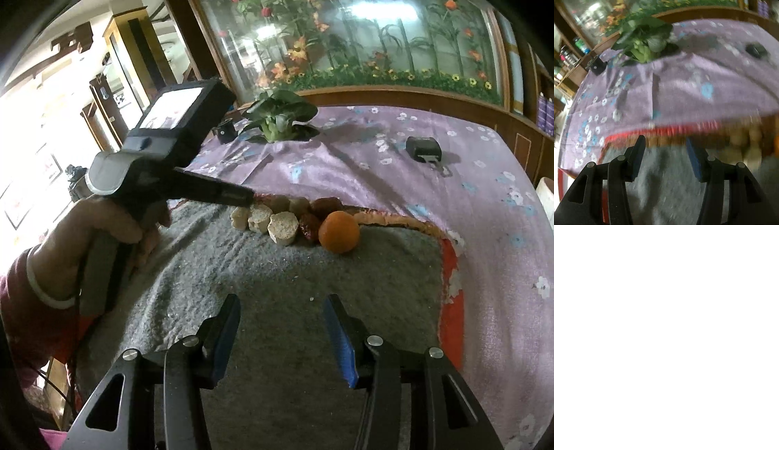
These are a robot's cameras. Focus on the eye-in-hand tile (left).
**Determine the distance from the point at [138, 108] to the point at [106, 224].
[1] 2.601 m [2] 5.710 m [3] 1.184 m [4] 12.539 m**
[1] 2.601 m

**Determine the distance from the leafy green vegetable near [279, 116] to the grey mat near [277, 294].
[1] 0.153 m [2] 0.222 m [3] 0.322 m [4] 0.467 m**
[3] 0.322 m

**Determine the distance from the purple flowered cloth near [398, 180] to the point at [270, 423].
[1] 0.278 m [2] 0.097 m [3] 0.164 m [4] 0.057 m**
[1] 0.278 m

**Determine the distance from the black box near [225, 134] to the orange near [338, 232].
[1] 0.526 m [2] 0.280 m**
[1] 0.526 m

**Determine the distance from the point at [240, 221] to the point at [291, 191].
[1] 0.348 m [2] 0.075 m [3] 0.161 m**
[2] 0.075 m

**Determine the distance from the point at [262, 292] to the point at [225, 347].
[1] 0.055 m [2] 0.094 m**
[2] 0.094 m

**How far back from the lens is the purple flowered cloth near [398, 180]?
[1] 0.227 m [2] 0.481 m [3] 2.162 m [4] 1.020 m**
[1] 0.227 m

